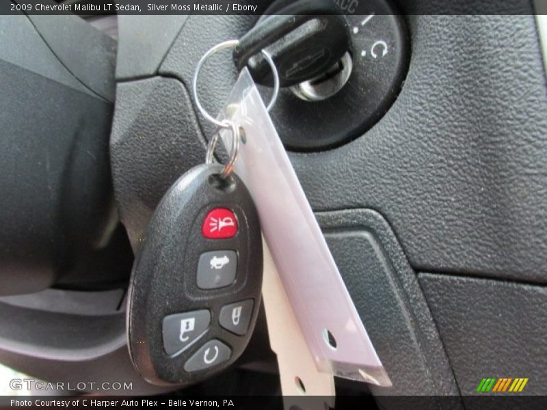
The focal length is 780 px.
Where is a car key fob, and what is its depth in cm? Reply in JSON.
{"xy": [195, 281], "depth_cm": 21.7}
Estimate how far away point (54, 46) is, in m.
0.266
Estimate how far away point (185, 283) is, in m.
0.215
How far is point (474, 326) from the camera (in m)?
0.204
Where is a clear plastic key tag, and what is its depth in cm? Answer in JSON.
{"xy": [299, 245], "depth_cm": 21.2}
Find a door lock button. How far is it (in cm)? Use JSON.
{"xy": [184, 329], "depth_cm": 21.6}
